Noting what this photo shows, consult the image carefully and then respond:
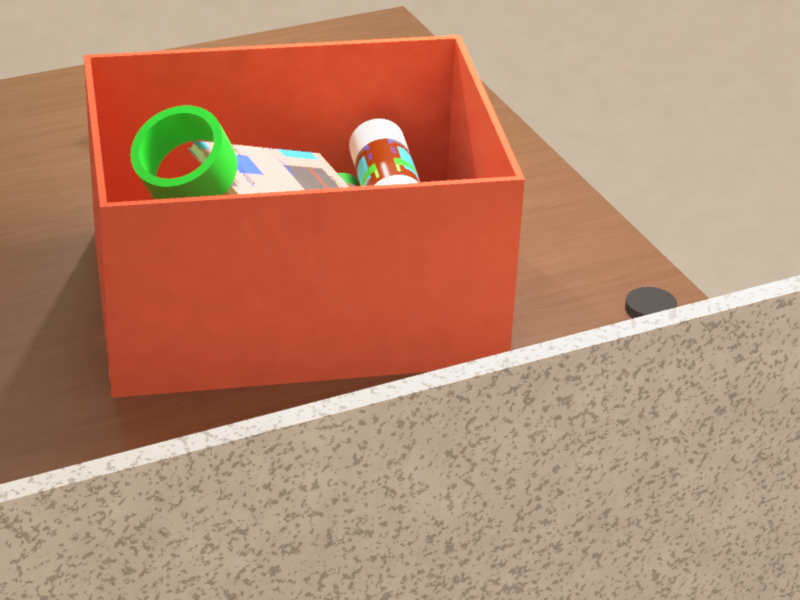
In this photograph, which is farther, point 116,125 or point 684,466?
point 116,125

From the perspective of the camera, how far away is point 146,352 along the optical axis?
75.04 inches

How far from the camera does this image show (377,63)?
2107mm

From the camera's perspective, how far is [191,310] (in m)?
1.89

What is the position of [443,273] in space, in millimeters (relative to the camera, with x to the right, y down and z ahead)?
(42, -26, 1917)

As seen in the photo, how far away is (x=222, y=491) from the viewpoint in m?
1.58

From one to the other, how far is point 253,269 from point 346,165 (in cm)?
33.1

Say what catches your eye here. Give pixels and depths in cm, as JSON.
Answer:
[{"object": "cap", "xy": [648, 301], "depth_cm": 207.8}]

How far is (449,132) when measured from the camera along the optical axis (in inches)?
85.52

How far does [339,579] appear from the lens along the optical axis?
1694 mm

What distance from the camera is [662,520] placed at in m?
1.85

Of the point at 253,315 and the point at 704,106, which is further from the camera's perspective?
the point at 704,106

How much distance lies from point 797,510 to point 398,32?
95.2 cm

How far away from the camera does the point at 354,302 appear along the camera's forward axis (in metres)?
1.92

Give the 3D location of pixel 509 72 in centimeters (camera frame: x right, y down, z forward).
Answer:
(24.9, -51.7, 447.7)

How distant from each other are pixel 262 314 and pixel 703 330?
0.44 metres

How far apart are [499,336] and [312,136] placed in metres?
0.34

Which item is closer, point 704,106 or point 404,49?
point 404,49
